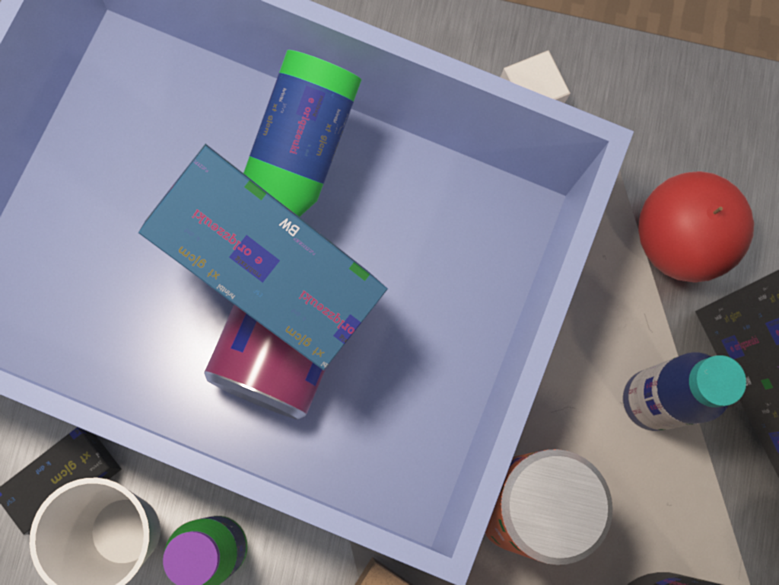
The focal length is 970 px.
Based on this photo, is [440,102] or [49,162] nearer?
[440,102]

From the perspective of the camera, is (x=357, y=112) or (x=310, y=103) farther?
(x=357, y=112)

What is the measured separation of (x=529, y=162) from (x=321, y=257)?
21.7cm

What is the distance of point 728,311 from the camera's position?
66.9 cm

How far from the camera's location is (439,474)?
68.3 centimetres

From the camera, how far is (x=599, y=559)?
2.232ft

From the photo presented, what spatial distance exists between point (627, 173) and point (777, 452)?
230 mm

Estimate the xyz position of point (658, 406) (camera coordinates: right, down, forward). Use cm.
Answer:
(17.6, 7.4, 63.4)

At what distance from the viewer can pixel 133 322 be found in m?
0.692

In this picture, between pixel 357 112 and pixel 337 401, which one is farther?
pixel 357 112

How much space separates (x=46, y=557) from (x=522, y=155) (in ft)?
1.339

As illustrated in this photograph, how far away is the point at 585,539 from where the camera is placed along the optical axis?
1.845ft

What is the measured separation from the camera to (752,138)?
29.57 inches

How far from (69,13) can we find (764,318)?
514 millimetres

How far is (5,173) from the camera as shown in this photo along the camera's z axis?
68.2cm

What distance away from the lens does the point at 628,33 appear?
2.503 ft

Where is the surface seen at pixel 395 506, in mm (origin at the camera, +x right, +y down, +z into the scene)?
(4, 149, 676)
